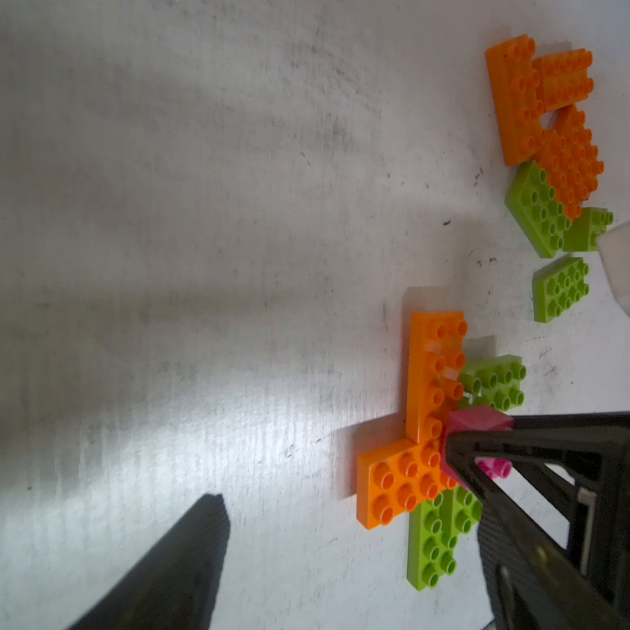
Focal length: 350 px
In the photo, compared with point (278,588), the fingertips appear higher.
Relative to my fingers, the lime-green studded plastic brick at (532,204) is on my right.
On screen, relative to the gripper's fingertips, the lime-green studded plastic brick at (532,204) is higher.
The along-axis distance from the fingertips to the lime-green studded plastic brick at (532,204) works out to 16.6 cm.
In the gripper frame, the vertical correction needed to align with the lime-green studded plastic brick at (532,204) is 4.5 cm up.
